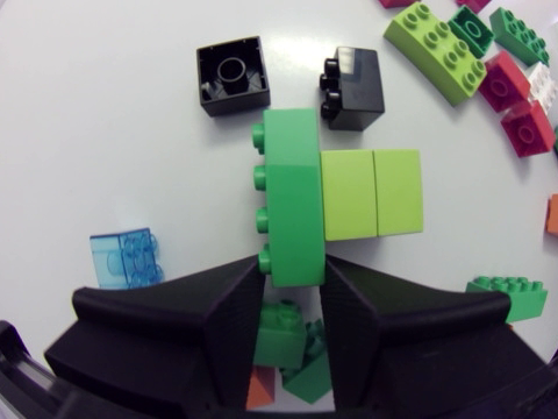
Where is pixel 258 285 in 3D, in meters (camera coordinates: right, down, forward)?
(-0.008, 0.031, 0.106)

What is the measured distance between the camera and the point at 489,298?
4.2 centimetres

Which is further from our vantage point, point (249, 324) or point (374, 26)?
point (374, 26)

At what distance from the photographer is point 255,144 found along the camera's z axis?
0.109 meters

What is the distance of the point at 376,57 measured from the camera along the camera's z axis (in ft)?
0.318

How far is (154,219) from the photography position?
0.130 m

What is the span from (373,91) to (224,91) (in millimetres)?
70

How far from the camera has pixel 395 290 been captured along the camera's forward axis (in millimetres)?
62

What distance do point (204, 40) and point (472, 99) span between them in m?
0.175

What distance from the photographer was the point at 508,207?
12.9 cm

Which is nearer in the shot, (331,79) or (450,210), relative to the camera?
(331,79)

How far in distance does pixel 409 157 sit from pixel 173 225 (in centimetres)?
11.7

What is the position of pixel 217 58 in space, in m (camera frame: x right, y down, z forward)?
(-0.031, -0.072, 0.111)

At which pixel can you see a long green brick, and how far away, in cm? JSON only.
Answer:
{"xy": [292, 192], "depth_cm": 10.1}

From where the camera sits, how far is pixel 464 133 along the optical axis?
12.8 centimetres

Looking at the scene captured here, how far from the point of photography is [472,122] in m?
0.128

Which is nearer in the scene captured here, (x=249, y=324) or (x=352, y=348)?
(x=352, y=348)

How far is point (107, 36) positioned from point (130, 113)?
0.075 meters
